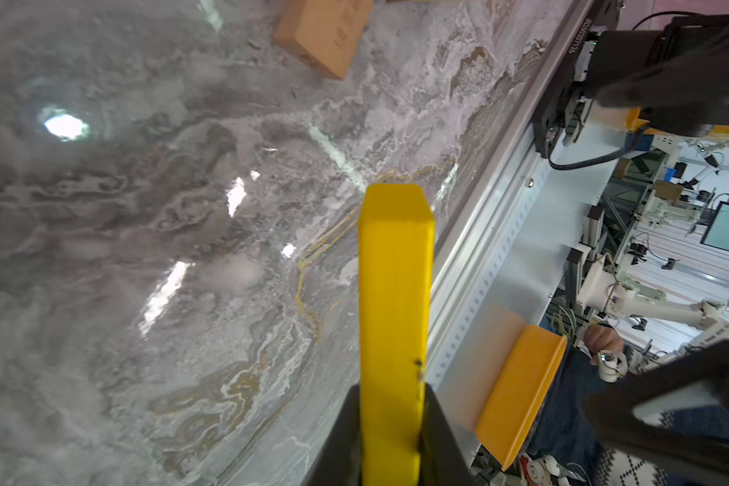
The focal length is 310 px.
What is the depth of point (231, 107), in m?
0.108
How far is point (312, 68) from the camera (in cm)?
12.5
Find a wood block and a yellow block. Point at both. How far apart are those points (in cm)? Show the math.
Wood block: pixel (319, 31), depth ≈ 10.7 cm
Yellow block: pixel (395, 228), depth ≈ 5.7 cm
Offset in the image plane ≈ 6.8 cm
Depth offset = 10.7 - 5.7 = 5.0 cm
Total distance = sqrt(offset in the image plane^2 + depth offset^2) = sqrt(6.8^2 + 5.0^2) = 8.4 cm
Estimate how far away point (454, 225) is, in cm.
25.9
